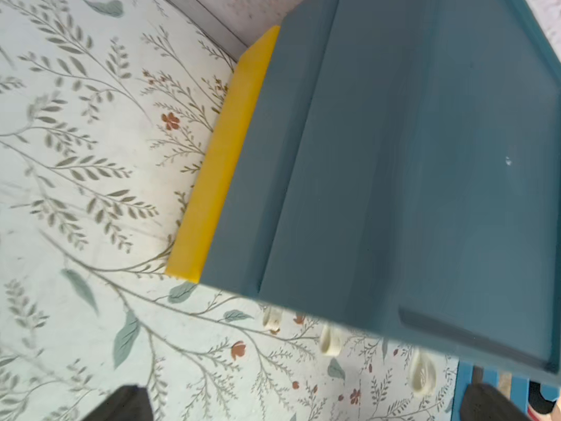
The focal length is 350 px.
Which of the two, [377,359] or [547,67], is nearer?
[547,67]

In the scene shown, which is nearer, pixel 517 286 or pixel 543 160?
pixel 517 286

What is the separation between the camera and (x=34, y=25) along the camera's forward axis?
0.860ft

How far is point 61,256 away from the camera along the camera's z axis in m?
0.26

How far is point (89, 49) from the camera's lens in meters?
0.28

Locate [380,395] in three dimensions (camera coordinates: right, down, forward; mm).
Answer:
(122, 210, 418)

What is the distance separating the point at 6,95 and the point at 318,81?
20.9cm

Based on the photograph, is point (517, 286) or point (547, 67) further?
point (547, 67)

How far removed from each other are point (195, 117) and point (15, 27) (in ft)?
0.42

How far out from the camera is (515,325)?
0.596 ft

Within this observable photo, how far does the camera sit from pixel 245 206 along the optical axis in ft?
0.71

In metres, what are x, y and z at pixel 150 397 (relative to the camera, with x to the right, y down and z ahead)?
(-0.099, 0.137, 0.288)

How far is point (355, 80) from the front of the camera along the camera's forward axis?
0.17 m

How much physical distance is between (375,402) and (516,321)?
280mm

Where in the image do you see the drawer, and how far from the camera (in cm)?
(407, 165), 13.3 cm

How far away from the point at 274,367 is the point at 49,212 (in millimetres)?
225

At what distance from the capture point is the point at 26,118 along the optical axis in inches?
10.10

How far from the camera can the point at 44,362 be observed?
25.5 centimetres
